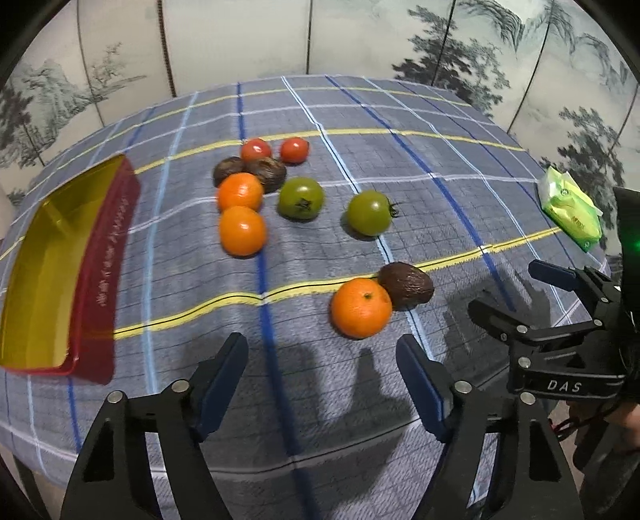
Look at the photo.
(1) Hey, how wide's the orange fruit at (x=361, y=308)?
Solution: 3.7 cm
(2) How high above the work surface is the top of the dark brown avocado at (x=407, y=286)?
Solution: 2.6 cm
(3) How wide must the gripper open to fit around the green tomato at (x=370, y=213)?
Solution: 3.6 cm
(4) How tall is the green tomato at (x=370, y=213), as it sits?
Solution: 3.2 cm
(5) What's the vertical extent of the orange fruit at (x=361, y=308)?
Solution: 2.6 cm
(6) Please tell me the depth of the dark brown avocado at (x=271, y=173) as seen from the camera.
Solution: 21.0 cm
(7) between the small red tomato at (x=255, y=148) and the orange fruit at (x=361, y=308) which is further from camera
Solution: The small red tomato
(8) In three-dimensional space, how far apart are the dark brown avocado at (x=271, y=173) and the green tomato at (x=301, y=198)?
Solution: 5.4 cm
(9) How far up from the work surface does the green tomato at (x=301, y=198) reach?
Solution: 3.1 cm
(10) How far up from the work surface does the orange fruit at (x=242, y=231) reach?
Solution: 2.9 cm
